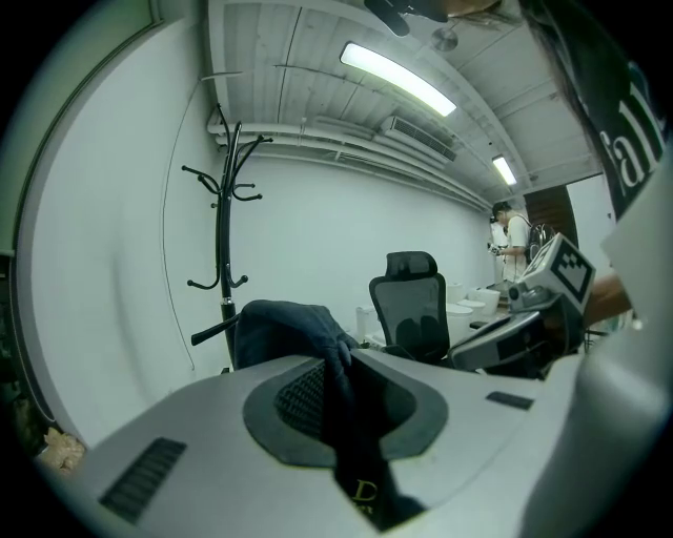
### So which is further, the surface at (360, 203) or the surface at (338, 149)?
The surface at (360, 203), by depth.

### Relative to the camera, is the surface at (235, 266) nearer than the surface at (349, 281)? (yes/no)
yes

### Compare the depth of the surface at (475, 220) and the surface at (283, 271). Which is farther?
It would be the surface at (475, 220).

